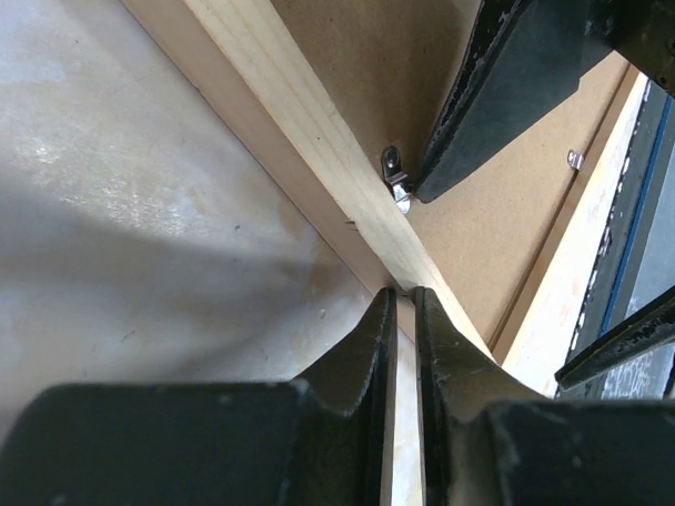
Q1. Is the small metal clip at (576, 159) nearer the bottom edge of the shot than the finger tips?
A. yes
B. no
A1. B. no

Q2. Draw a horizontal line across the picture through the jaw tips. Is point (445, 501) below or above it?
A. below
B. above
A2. A. below

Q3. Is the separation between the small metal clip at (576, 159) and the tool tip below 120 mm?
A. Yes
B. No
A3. B. No

